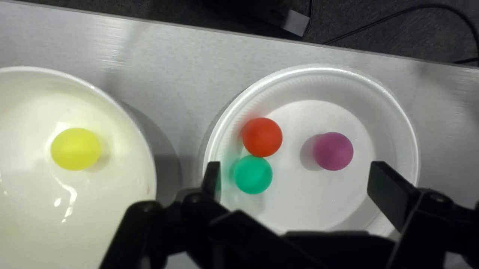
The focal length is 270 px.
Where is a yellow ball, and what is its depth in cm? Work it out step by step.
Location: (75, 149)
Edges: (76, 128), (76, 170)
Apparent size = 170 - 128 = 42 px
True size: about 3.9 cm
Depth = focal length * true size / apparent size = 270 * 3.9 / 42 = 25.1 cm
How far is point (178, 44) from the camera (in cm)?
27.7
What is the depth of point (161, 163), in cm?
29.9
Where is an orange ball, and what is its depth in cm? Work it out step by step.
Location: (262, 137)
Edges: (241, 137), (282, 137)
Apparent size = 282 - 241 = 41 px
True size: about 4.2 cm
Depth = focal length * true size / apparent size = 270 * 4.2 / 41 = 27.7 cm
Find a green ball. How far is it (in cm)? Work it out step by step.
Location: (253, 175)
Edges: (231, 174), (272, 174)
Apparent size = 272 - 231 = 41 px
True size: about 4.3 cm
Depth = focal length * true size / apparent size = 270 * 4.3 / 41 = 28.3 cm
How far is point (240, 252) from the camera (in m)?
0.083
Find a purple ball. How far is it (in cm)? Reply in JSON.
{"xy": [333, 151], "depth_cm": 27.7}
